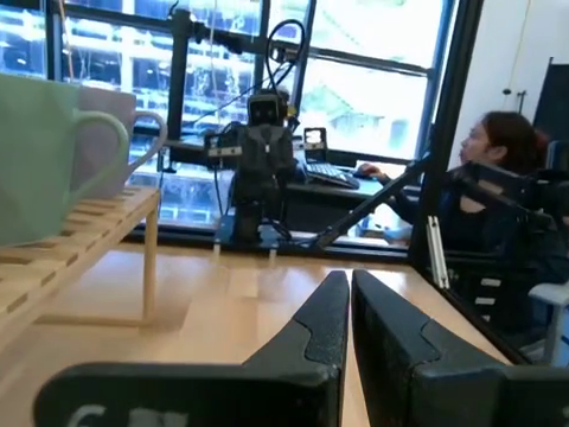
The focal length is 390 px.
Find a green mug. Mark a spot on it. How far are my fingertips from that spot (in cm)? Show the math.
Where the fingertips would meet: pixel (345, 284), depth ≈ 11.0 cm
Green mug: pixel (18, 118), depth ≈ 20.8 cm
Ahead = object depth - fingertip depth = 20.8 - 11.0 = 9.8 cm
Right of the fingertips ≈ -17.0 cm
Down from the fingertips ≈ -7.3 cm
Total distance = √(ahead² + right² + down²) = √(9.8² + (-17.0)² + (-7.3)²) = 20.9 cm
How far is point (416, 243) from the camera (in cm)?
81.8
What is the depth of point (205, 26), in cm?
126.3
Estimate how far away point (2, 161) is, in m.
0.211
